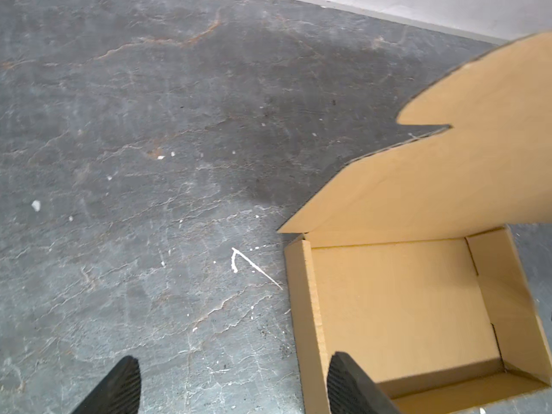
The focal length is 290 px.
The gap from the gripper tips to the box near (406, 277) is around 342 mm.
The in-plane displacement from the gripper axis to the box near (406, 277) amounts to 214 mm right and 144 mm down.
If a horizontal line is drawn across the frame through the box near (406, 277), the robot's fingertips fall below it.
